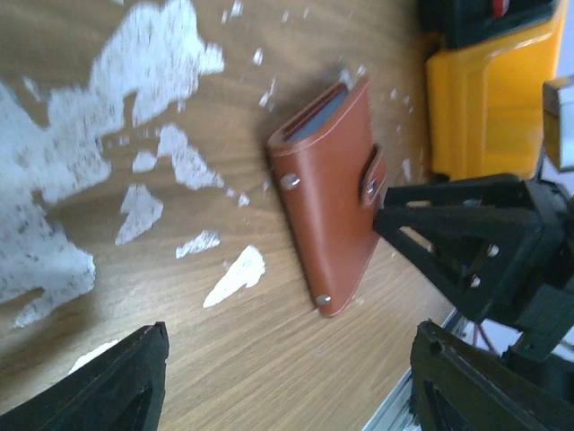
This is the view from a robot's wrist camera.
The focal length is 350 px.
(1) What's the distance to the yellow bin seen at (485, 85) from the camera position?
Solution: 9.8 inches
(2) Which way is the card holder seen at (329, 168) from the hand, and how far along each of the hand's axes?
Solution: 0.7 inches to the right, 1.0 inches up, 3.0 inches forward
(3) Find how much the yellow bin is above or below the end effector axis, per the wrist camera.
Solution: 2.0 inches up
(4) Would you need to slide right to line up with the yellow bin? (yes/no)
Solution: Yes
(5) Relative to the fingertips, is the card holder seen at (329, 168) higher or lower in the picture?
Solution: Higher
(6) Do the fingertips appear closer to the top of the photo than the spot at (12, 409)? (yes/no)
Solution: Yes
